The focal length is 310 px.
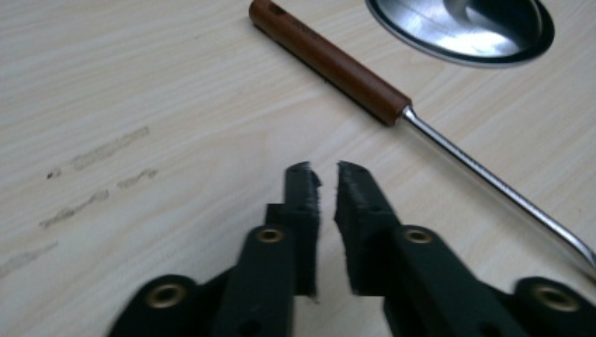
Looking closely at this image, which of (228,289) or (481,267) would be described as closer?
(228,289)

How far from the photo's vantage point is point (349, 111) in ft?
0.596

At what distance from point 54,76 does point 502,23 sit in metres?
0.311

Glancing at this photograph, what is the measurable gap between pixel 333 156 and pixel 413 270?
108mm

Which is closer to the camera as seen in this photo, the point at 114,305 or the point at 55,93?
the point at 114,305

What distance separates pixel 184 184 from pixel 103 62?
0.352ft

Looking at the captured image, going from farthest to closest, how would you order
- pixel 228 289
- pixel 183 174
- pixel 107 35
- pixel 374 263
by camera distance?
pixel 107 35, pixel 183 174, pixel 374 263, pixel 228 289

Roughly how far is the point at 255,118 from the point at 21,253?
12.3 cm

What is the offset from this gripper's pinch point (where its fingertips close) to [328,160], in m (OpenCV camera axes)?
(0.006, -0.012, 0.050)

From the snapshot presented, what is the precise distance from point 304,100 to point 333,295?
0.110 metres

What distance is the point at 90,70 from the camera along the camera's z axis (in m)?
0.186

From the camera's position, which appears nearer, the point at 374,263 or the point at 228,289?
the point at 228,289

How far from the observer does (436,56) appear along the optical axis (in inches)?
8.30

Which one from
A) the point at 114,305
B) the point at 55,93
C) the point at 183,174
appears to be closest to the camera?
the point at 114,305

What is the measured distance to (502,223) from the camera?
5.95 inches

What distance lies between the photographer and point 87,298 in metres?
0.123

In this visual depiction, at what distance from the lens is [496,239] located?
14.7 centimetres

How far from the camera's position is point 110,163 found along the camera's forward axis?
0.506 feet

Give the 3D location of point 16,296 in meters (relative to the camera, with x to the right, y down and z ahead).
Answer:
(-0.113, 0.051, 0.122)

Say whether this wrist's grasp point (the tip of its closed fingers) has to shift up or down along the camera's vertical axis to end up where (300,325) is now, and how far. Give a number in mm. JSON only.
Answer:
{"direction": "down", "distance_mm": 56}

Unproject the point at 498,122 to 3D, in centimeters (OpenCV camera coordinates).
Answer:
(12.2, -2.8, 18.5)

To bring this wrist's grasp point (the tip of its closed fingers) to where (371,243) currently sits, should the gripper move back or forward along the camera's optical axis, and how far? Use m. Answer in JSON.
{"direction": "back", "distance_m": 0.037}

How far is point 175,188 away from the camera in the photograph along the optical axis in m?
0.150

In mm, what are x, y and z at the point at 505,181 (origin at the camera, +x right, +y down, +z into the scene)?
(112, 7, 164)

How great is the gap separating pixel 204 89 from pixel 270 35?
6.3 cm

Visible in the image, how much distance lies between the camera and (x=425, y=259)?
0.063 meters

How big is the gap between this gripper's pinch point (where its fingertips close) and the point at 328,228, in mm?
29
